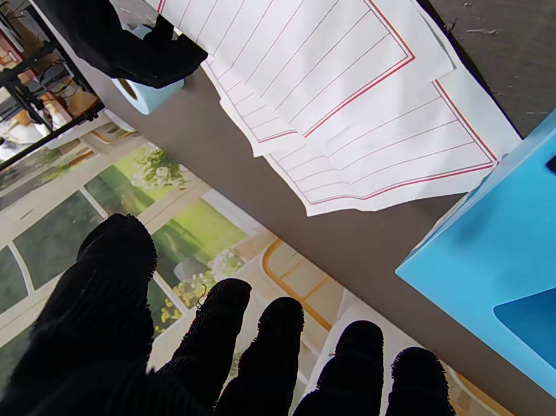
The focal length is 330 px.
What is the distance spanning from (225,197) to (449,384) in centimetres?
48.0

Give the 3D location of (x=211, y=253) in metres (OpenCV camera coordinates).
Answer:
(-0.122, 0.084, 0.580)

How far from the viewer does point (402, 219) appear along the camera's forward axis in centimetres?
30.5

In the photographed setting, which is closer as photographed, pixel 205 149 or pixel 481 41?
pixel 481 41

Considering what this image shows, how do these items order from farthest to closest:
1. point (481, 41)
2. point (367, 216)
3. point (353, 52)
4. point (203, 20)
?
point (367, 216)
point (203, 20)
point (353, 52)
point (481, 41)

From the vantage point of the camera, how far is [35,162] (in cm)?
88.7

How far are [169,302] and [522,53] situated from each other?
521mm

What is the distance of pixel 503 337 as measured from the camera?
0.21 metres

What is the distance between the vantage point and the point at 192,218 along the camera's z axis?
64.1 cm

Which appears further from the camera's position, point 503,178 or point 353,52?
point 353,52

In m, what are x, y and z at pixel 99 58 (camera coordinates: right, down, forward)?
(-0.136, -0.114, 0.235)

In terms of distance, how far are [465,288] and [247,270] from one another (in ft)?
1.29

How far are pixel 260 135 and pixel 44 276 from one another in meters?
0.55

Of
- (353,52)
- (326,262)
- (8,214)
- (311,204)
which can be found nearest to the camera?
(353,52)

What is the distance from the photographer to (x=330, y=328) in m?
0.49

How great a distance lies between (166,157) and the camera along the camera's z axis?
2.617 feet

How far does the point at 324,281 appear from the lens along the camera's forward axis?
54.2cm

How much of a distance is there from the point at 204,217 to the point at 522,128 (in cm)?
53.8

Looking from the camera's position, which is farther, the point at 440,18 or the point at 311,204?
the point at 311,204

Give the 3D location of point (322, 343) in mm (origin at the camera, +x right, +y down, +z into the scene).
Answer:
(62, 196, 475)

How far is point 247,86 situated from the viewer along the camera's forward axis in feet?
1.08

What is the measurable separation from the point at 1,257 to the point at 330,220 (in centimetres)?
73.6

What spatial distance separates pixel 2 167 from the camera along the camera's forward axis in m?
0.90
